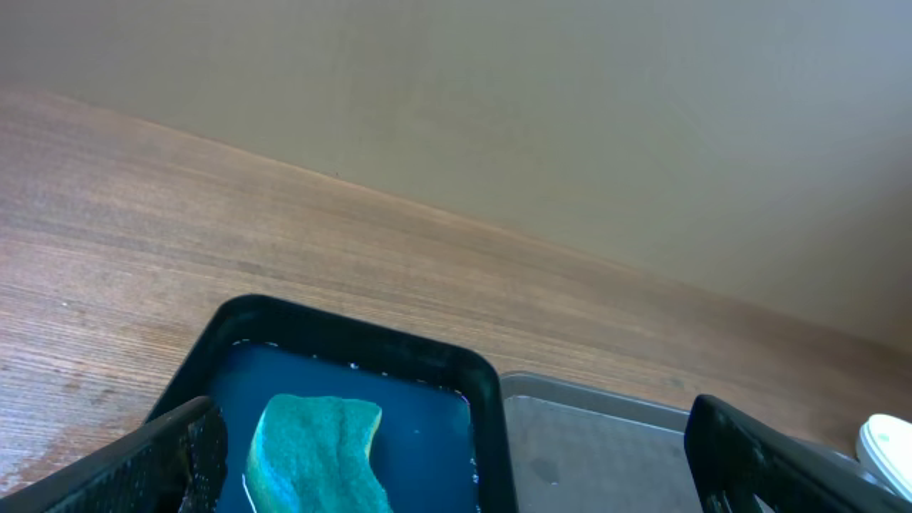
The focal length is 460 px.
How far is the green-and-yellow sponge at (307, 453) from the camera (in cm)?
22.6
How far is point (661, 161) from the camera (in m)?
0.624
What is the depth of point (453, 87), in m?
0.554
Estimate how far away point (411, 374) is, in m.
0.329
